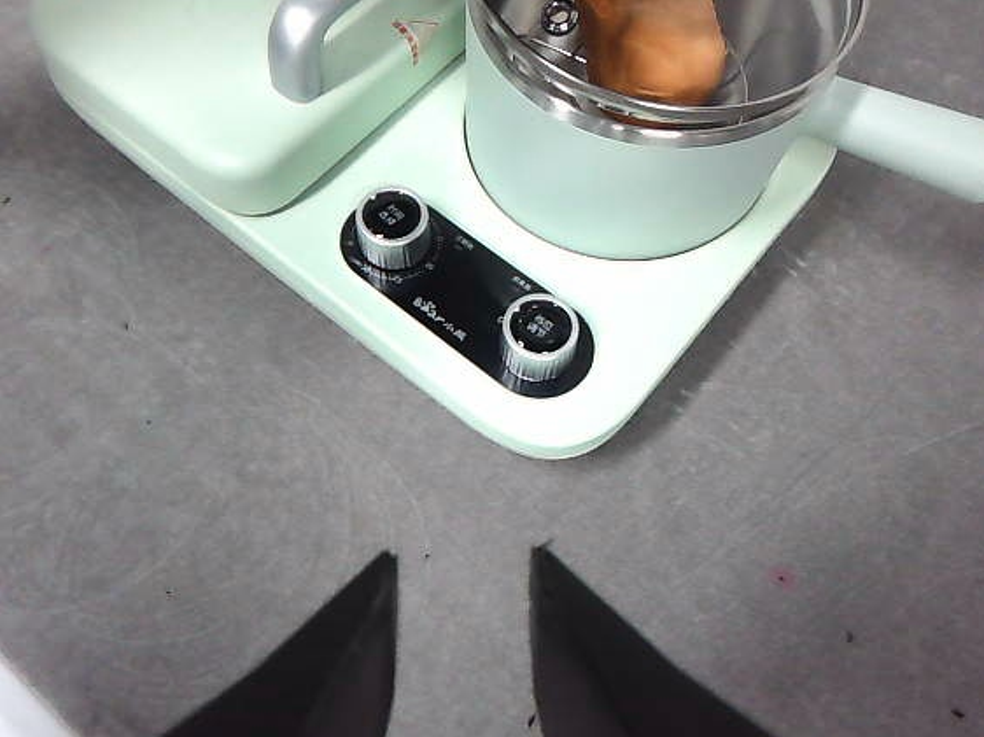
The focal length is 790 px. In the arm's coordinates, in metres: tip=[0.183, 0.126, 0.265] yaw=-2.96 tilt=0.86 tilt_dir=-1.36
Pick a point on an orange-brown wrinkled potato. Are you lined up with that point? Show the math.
Orange-brown wrinkled potato: pixel (650, 23)
Spot straight below the gripper: (472, 726)
Error right in the image ≈ 0.071 m
Error up in the image ≈ 0.249 m
Image right, in the arm's axes = (cos(yaw), sin(yaw)) = (cos(-2.96), sin(-2.96)) = (-0.984, -0.181)
Image up, in the arm's axes = (-sin(yaw), cos(yaw)) = (0.181, -0.984)
Move = error right × image right + error up × image up = 0.071 × (-0.984, -0.181) + 0.249 × (0.181, -0.984) = (-0.025, -0.258) m
Target = tip + move = (0.183, 0.126) + (-0.025, -0.258) = (0.158, -0.132) m
Length of the move = √((-0.025)² + (-0.258)²) = 0.259 m
Lined up (within 0.02 m)? 0.259 ≥ 0.02, so no
